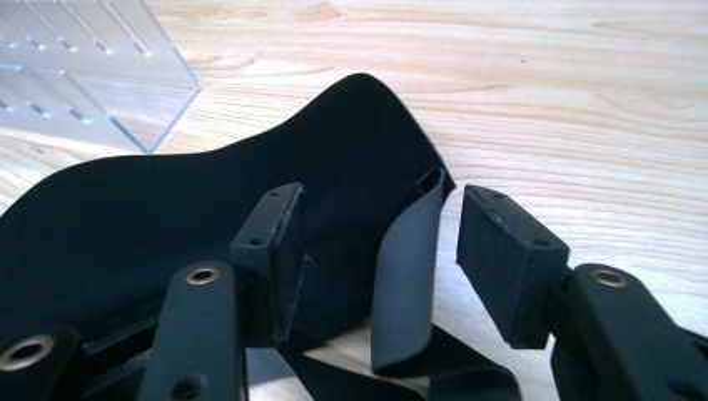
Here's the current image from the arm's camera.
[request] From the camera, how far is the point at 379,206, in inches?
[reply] 7 in
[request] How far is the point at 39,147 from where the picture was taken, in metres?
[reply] 0.26 m
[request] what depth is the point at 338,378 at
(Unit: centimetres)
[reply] 13 cm
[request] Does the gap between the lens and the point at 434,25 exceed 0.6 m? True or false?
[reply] False
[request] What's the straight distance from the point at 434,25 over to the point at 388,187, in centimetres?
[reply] 14 cm
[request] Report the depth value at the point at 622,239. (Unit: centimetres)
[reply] 15 cm
